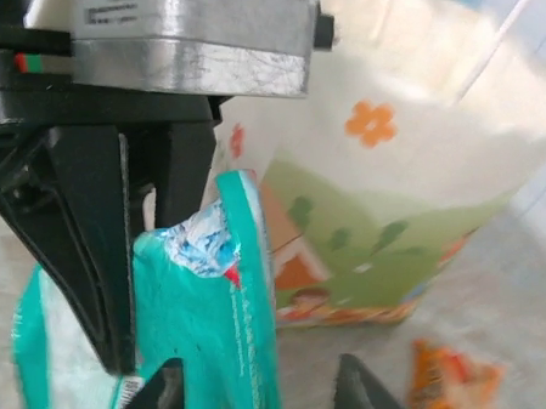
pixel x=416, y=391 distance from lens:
41 cm.
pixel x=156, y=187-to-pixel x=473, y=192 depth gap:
11 cm.
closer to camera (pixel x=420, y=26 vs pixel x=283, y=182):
Pixel x=283, y=182.
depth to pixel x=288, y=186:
29 cm.
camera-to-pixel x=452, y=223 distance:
29 cm.
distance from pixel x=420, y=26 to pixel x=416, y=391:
31 cm.
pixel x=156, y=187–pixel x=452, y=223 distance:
20 cm.
